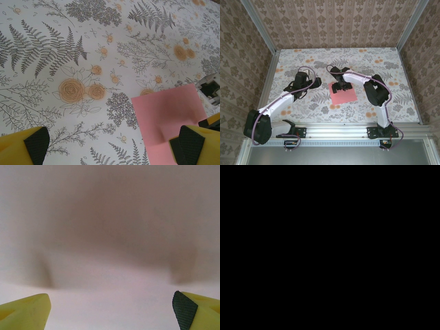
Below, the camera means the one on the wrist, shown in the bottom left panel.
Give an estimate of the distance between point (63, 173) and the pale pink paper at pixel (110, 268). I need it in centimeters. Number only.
6.7

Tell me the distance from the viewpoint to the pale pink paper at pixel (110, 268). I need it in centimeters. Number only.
9.8

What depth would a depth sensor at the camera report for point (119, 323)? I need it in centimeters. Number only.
12.0

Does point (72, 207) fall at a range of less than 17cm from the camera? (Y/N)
Y

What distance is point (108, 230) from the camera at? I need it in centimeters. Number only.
8.8

